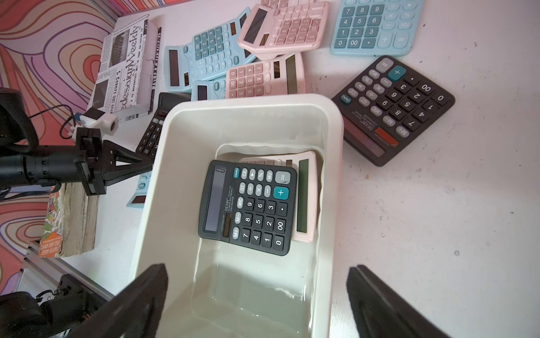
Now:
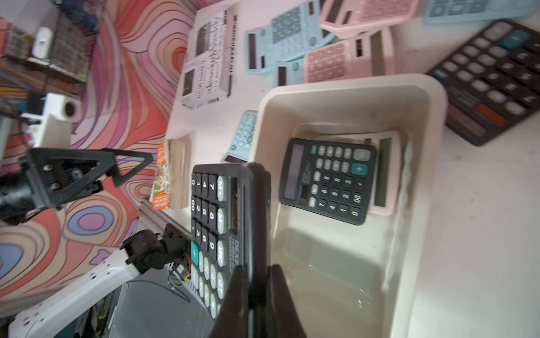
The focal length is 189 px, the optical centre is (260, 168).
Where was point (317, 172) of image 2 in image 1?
[240, 198]
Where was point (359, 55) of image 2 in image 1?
[276, 76]
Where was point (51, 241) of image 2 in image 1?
out of view
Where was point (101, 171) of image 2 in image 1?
out of view
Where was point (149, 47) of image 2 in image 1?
[46, 49]
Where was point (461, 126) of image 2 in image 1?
[365, 147]
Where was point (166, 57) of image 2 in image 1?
[73, 64]
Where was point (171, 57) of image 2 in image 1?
[82, 65]
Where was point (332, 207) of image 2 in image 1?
[256, 237]
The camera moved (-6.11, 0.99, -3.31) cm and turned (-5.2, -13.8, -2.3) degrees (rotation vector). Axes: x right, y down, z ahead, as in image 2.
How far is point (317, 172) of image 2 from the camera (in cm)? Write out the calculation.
Same point in image 1: (240, 198)
Lens distortion: small
With the camera's turn undone = (240, 198) rotated by (5.2, 13.8, 2.3) degrees = (285, 181)
Parallax in x = 285 - 317 = -32 px
Pixels from centre = 285 - 260 = 25 px
Depth = (focal length × move right - pixels from centre × move ahead) / parallax = (189 × (-6.11) - 25 × (-3.31)) / (-32) = (-1154.79 - (-82.75)) / (-32) = -1072.04 / (-32) = 33.5 cm
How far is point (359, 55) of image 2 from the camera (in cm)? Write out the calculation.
Same point in image 1: (276, 76)
Lens distortion: small, but non-square pixels can throw off triangulation
Depth ≈ 33.9 cm
